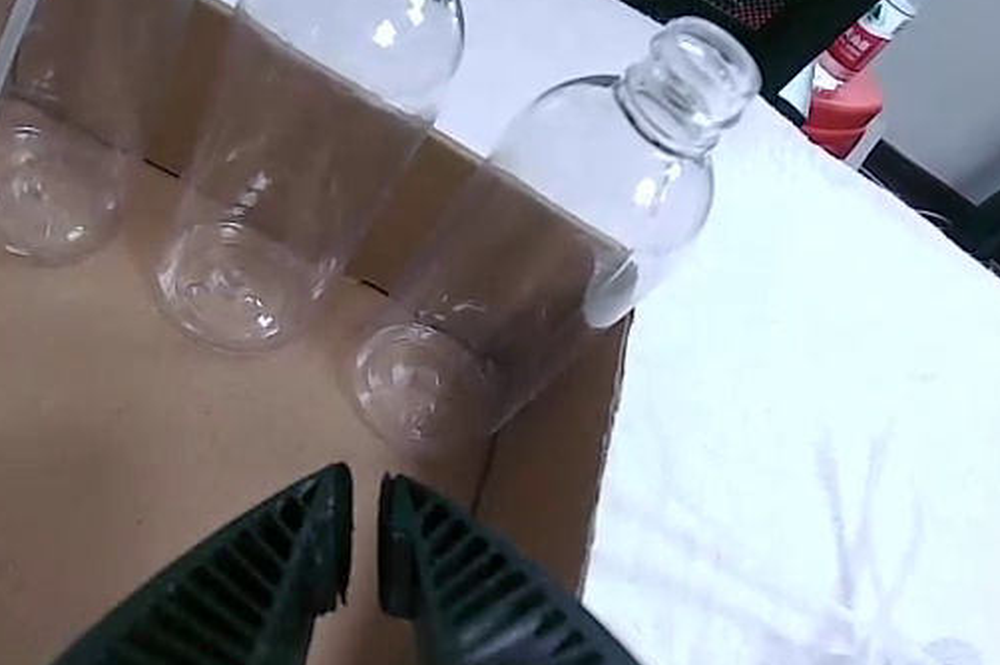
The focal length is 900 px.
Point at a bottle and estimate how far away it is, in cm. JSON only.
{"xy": [345, 42], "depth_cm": 16.2}
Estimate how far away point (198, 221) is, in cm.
21.4
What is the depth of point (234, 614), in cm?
10.7
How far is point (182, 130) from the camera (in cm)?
24.3
